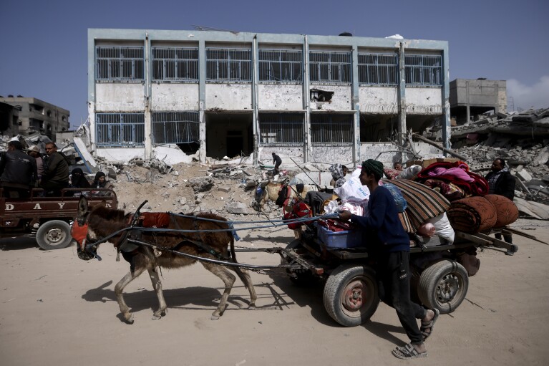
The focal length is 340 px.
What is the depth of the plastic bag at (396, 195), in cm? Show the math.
Edges: (387, 182), (404, 211)
True span ≈ 40.3 cm
Span in the image = √((404 - 387)² + (211 - 182)²) = 34 px
Depth = focal length · true span / span in the image = 340 · 40.3 / 34 = 403.0 cm
